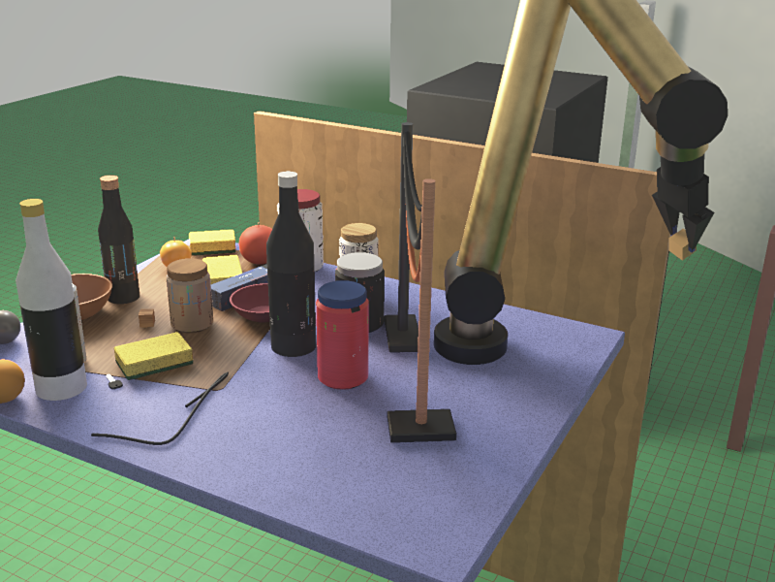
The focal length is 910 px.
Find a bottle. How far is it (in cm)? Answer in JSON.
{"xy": [291, 276], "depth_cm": 143.4}
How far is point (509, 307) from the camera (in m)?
1.671
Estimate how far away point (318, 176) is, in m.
2.072
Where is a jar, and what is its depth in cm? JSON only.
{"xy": [189, 295], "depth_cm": 152.7}
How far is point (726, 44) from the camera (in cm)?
393.8
